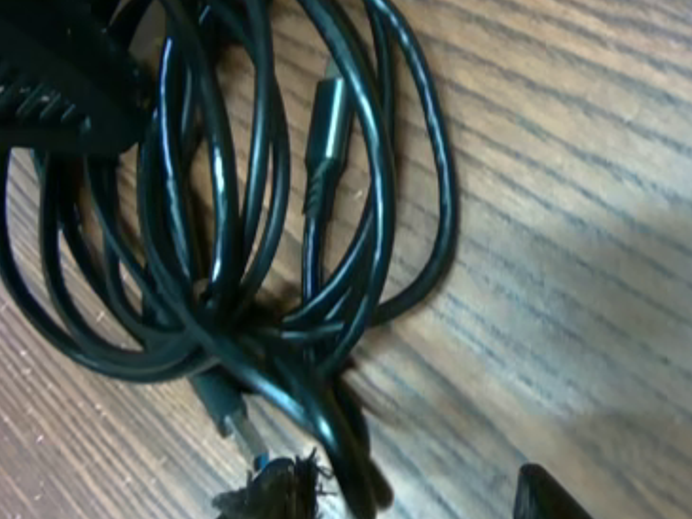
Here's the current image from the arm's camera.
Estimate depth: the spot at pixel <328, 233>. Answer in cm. 16.4 cm
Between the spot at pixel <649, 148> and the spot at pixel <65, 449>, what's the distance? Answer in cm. 18.8 cm
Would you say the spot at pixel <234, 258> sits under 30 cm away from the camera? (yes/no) Yes
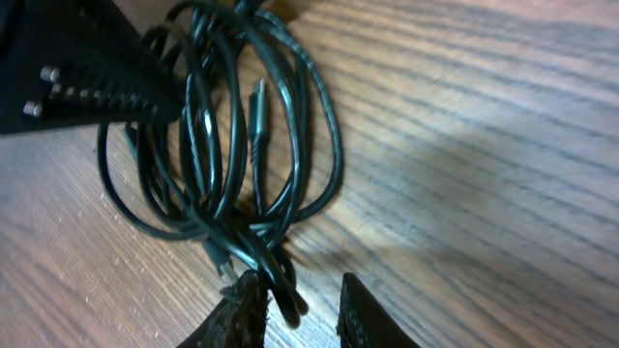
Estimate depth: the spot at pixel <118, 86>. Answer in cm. 14.2 cm
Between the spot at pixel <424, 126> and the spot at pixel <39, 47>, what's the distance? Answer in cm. 14.6 cm
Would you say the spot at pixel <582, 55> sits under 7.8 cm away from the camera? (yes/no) No
